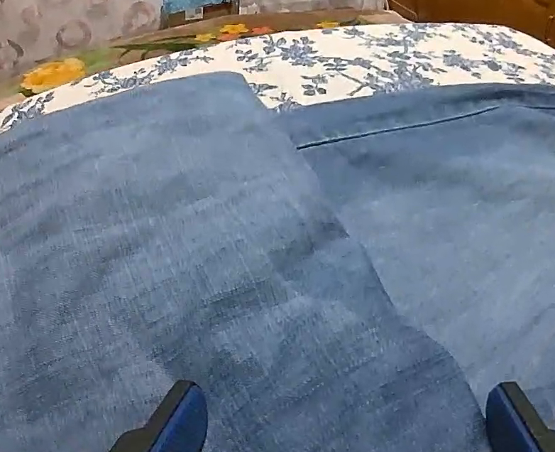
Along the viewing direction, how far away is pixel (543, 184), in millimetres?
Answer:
From where the picture was taken, pixel (543, 184) is about 188 millimetres away.
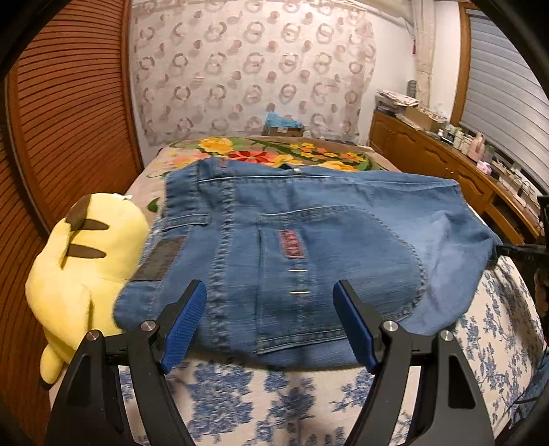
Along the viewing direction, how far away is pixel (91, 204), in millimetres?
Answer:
From where the picture was taken, pixel (91, 204) is about 320 millimetres away.
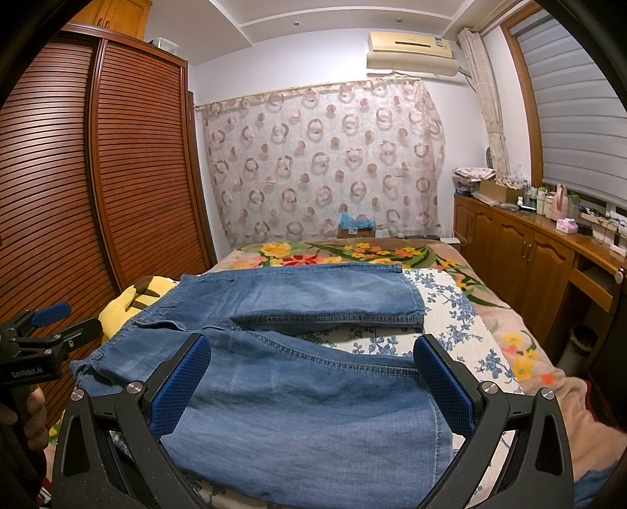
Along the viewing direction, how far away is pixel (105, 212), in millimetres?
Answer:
From where the picture was taken, pixel (105, 212) is about 775 millimetres away.
